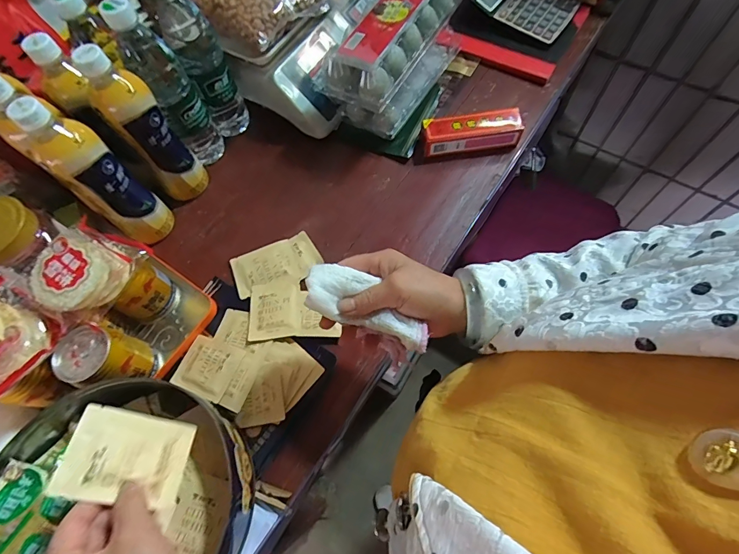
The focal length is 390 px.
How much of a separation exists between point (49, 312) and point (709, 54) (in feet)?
3.133

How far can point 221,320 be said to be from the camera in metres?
0.473

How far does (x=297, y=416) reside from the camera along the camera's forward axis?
1.363 ft

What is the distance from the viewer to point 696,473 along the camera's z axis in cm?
14.8

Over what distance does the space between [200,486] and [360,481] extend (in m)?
0.761

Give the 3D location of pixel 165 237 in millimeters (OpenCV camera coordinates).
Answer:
(-273, -53, 519)

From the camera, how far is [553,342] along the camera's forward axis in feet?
0.713

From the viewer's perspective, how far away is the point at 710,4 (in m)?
0.584

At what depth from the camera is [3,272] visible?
387 millimetres

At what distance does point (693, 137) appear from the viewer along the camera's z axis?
0.766 metres

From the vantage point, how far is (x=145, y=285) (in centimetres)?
43.4

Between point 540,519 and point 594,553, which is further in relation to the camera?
point 540,519

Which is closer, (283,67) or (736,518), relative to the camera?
(736,518)

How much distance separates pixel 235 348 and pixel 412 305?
232 mm

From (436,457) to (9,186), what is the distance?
1.939 feet

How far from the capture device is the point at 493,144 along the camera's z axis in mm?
510

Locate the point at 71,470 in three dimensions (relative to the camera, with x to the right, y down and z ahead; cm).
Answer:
(-20.2, 13.2, 26.4)

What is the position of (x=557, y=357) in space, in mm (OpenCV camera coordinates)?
(106, 45, 219)

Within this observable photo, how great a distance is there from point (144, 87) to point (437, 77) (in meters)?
0.370

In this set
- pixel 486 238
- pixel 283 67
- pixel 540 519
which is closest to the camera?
pixel 540 519

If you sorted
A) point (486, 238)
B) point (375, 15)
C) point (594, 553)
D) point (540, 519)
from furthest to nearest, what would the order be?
point (486, 238) > point (375, 15) > point (540, 519) > point (594, 553)

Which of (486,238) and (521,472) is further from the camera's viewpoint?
(486,238)

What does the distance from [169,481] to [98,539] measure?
0.051 m
